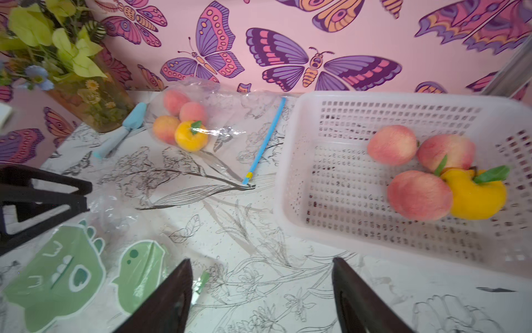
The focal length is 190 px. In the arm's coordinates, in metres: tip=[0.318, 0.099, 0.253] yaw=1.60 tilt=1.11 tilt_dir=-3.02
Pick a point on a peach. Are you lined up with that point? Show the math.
Peach: at (392, 146)
Where the gripper would land if it went straight down: (290, 298)
Gap right in the image ≈ 0.196 m
Gap up in the image ≈ 0.199 m
Image right, in the arm's axes = (cos(yaw), sin(yaw)) = (cos(1.60), sin(1.60)) = (-0.029, 1.000)
Image up, in the arm's axes = (-sin(yaw), cos(yaw)) = (-1.000, -0.029)
Move = gap right · image right + gap up · image up = 0.196 · (-0.029, 1.000) + 0.199 · (-1.000, -0.029) = (-0.205, 0.190) m
New position = tip + move = (0.318, 0.099) + (-0.205, 0.190) = (0.113, 0.289) m
Distance to move = √((-0.205)² + 0.190²) = 0.280 m
Lined up (within 0.02 m)? 0.280 ≥ 0.02, so no
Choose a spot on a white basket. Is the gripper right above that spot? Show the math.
White basket: at (331, 206)
Where the gripper would land if it went straight down: (290, 298)
Gap right in the image ≈ 0.088 m
Gap up in the image ≈ 0.132 m
Image right, in the arm's axes = (cos(yaw), sin(yaw)) = (cos(1.60), sin(1.60)) = (-0.029, 1.000)
Image up, in the arm's axes = (-sin(yaw), cos(yaw)) = (-1.000, -0.029)
Move = gap right · image right + gap up · image up = 0.088 · (-0.029, 1.000) + 0.132 · (-1.000, -0.029) = (-0.135, 0.084) m
New position = tip + move = (0.318, 0.099) + (-0.135, 0.084) = (0.183, 0.183) m
Distance to move = √((-0.135)² + 0.084²) = 0.159 m
Lined up (within 0.02 m)? 0.159 ≥ 0.02, so no
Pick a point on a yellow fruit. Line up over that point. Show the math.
Yellow fruit: at (191, 141)
Where the gripper would land if it went straight down: (290, 298)
Gap right in the image ≈ -0.199 m
Gap up in the image ≈ 0.276 m
Image right, in the arm's axes = (cos(yaw), sin(yaw)) = (cos(1.60), sin(1.60)) = (-0.029, 1.000)
Image up, in the arm's axes = (-sin(yaw), cos(yaw)) = (-1.000, -0.029)
Move = gap right · image right + gap up · image up = -0.199 · (-0.029, 1.000) + 0.276 · (-1.000, -0.029) = (-0.270, -0.207) m
New position = tip + move = (0.318, 0.099) + (-0.270, -0.207) = (0.048, -0.108) m
Distance to move = √((-0.270)² + (-0.207)²) = 0.340 m
Lined up before moving (within 0.02 m)? 0.340 ≥ 0.02, so no
